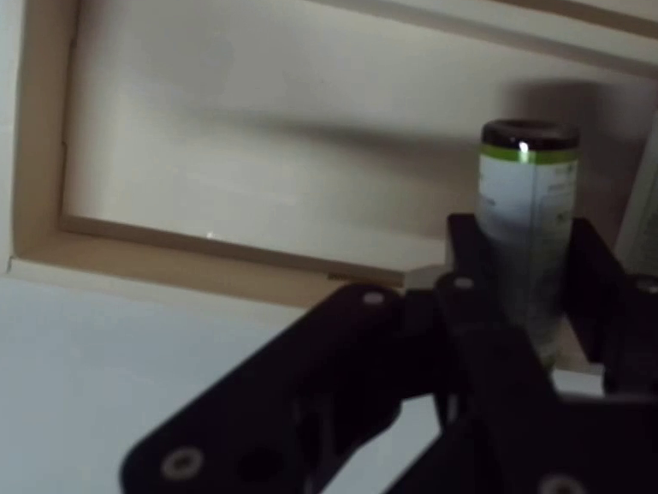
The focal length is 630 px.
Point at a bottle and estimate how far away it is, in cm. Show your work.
Location: (527, 190)
Opposite edges: (487, 238), (567, 244)
Span in pixels = sqrt((567 - 487)^2 + (244 - 238)^2) = 80 px
Real span: about 2.0 cm
Depth = focal length * real span / span in pixels = 630 * 2.0 / 80 = 15.8 cm
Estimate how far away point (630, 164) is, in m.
0.197
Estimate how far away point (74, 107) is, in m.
0.182
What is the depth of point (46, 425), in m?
0.211
